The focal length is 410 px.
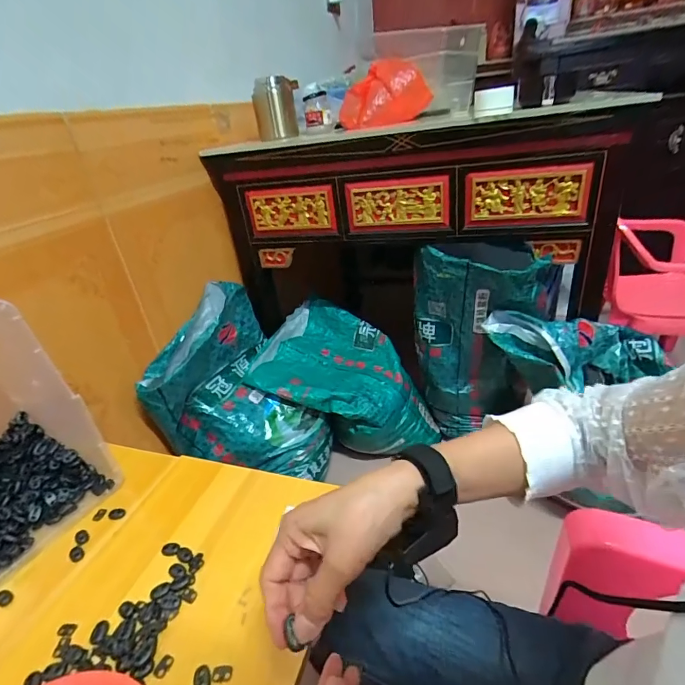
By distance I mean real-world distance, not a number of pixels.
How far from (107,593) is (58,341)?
46.9 cm

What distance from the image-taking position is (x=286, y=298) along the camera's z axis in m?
1.280

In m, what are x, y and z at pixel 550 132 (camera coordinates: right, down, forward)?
(0.406, -0.410, 0.797)

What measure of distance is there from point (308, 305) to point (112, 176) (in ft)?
2.124

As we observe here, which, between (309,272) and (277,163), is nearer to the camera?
(277,163)

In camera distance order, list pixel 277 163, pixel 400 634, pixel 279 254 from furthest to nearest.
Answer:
pixel 279 254 > pixel 277 163 > pixel 400 634

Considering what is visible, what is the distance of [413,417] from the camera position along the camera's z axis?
3.866 feet

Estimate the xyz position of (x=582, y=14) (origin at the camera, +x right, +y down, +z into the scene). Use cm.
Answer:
(90.5, -123.6, 153.7)

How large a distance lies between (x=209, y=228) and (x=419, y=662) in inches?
42.42

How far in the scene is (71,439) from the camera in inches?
23.90

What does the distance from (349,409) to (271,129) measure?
80.8 centimetres

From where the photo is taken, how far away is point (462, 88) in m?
0.948

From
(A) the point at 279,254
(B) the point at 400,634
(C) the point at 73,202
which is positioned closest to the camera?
(B) the point at 400,634

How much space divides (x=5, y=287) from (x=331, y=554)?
2.328 feet

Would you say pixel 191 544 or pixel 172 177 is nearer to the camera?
pixel 191 544

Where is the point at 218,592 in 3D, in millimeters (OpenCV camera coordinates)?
(-135, 272, 445)

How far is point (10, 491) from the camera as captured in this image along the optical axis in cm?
55.5

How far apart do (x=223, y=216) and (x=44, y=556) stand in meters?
0.907

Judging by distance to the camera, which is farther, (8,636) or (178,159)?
(178,159)

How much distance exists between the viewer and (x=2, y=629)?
1.454 feet

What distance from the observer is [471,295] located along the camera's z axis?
97.2cm

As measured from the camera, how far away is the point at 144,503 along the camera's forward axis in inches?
22.49

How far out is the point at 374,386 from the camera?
1.141 m
